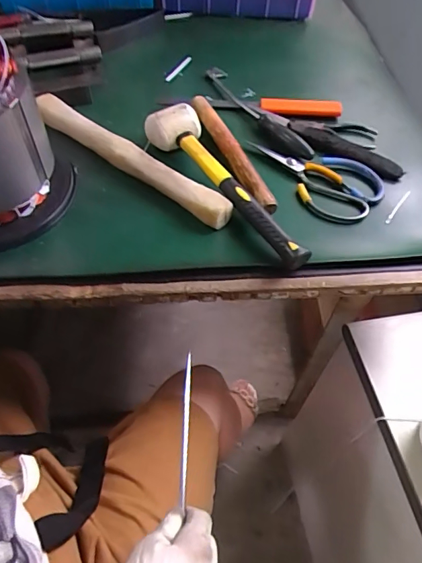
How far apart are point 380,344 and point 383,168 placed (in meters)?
0.246

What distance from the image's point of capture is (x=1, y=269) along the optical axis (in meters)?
0.486

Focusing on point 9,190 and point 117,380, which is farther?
point 117,380

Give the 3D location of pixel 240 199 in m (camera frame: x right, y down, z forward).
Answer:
(0.035, -0.098, 0.532)

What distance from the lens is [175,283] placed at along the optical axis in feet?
1.618

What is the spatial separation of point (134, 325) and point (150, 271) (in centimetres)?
92.5

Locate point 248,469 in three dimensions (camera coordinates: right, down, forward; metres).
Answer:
(0.095, 0.479, 1.143)

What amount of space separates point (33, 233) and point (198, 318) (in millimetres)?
936

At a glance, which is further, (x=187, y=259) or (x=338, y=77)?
(x=338, y=77)

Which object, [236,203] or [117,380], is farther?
[117,380]

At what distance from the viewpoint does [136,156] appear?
56.6 centimetres

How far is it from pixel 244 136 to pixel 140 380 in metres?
0.870

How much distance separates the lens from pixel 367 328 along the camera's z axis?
652 mm

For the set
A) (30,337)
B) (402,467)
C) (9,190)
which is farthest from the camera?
(30,337)

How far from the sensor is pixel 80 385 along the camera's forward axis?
1.266 m

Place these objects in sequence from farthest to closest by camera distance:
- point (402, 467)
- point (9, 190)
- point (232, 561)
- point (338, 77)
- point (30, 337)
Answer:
1. point (30, 337)
2. point (232, 561)
3. point (338, 77)
4. point (402, 467)
5. point (9, 190)

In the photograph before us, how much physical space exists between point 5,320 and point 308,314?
0.892 m

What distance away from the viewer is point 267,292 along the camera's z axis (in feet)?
1.647

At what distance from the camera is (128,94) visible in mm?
701

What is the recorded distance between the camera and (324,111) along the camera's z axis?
68.6 centimetres

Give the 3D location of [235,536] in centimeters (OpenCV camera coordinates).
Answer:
(5.8, 60.4, 106.1)

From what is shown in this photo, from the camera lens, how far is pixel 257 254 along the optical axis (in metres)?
0.516

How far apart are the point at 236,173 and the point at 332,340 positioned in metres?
0.415
